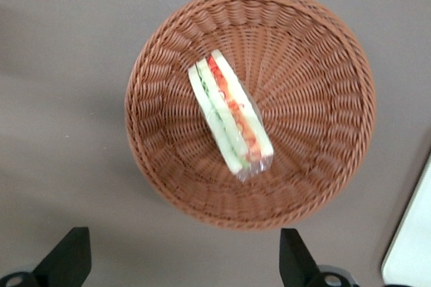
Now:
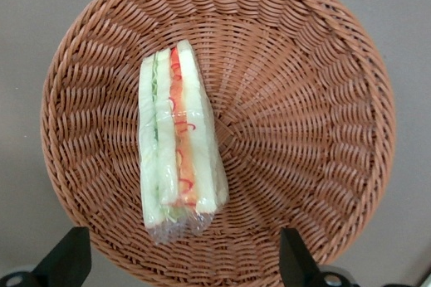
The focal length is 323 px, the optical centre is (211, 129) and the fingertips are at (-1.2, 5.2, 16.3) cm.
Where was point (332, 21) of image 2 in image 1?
[314, 16]
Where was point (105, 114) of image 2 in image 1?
[164, 116]
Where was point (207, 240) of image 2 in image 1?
[258, 190]
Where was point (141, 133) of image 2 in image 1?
[208, 117]
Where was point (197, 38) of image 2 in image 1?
[221, 46]
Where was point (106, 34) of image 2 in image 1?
[160, 58]
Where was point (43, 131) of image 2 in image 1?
[129, 136]
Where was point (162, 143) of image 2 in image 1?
[225, 120]
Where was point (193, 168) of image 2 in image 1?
[253, 129]
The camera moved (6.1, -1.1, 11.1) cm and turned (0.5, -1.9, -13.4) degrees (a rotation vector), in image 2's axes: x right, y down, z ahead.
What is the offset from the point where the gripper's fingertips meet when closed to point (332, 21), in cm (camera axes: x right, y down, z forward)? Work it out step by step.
Match in image 1: (314, 16)
Lens distortion: small
Corrected for the turn = (314, 16) rotated by (-0.5, 1.9, 13.4) degrees = (349, 46)
Disparity in y = 46 − 21 = 25 px
Pixels from centre = 46 − 129 = -83 px
Depth = (focal length × move down − pixels from centre × move ahead) / disparity = (323 × (-1.1) − (-83) × 11.1) / 25 = (-355.3 − (-921.3)) / 25 = 566 / 25 = 22.6 cm
Right of the camera = (x − centre x) × depth / focal length = (332 − 211) × 22.6 / 323 = 8.5 cm
Down from the camera = (y − centre y) × depth / focal length = (21 − 129) × 22.6 / 323 = -7.6 cm
Offset = (right, down, depth) − fingertips = (8.5, -7.6, 22.6) − (-1.2, 5.2, 16.3) = (9.7, -12.8, 6.3) cm
Between the fingers? no
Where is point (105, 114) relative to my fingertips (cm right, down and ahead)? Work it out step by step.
Match in image 1: (164, 116)
Lens distortion: small
Corrected for the turn = (164, 116) rotated by (-0.5, 1.9, 13.4) degrees = (179, 110)
Disparity in x = 179 − 105 = 74 px
Pixels from centre = 179 − 211 = -32 px
Depth = (focal length × move right − pixels from centre × move ahead) / disparity = (323 × 6.1 − (-32) × 11.1) / 74 = (1970.3 − (-355.2)) / 74 = 2325.5 / 74 = 31.4 cm
Right of the camera = (x − centre x) × depth / focal length = (105 − 211) × 31.4 / 323 = -10.3 cm
Down from the camera = (y − centre y) × depth / focal length = (114 − 129) × 31.4 / 323 = -1.5 cm
Offset = (right, down, depth) − fingertips = (-10.3, -1.5, 31.4) − (-1.2, 5.2, 16.3) = (-9.1, -6.7, 15.1) cm
Between the fingers? no
